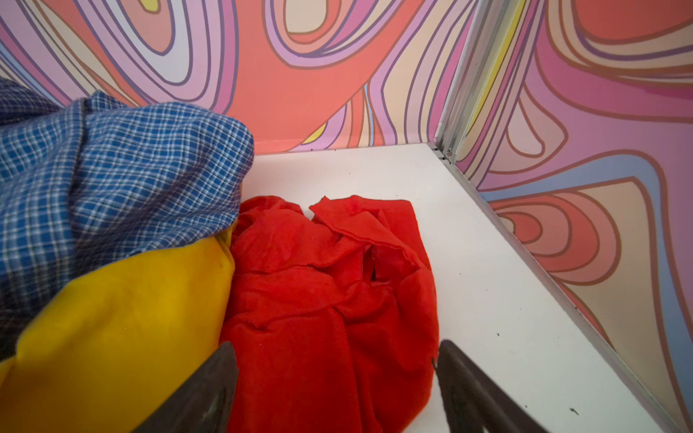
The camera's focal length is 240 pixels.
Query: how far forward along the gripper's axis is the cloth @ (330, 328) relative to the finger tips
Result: Approximately 52 mm.
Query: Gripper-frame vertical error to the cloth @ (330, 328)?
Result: Down 49 mm.
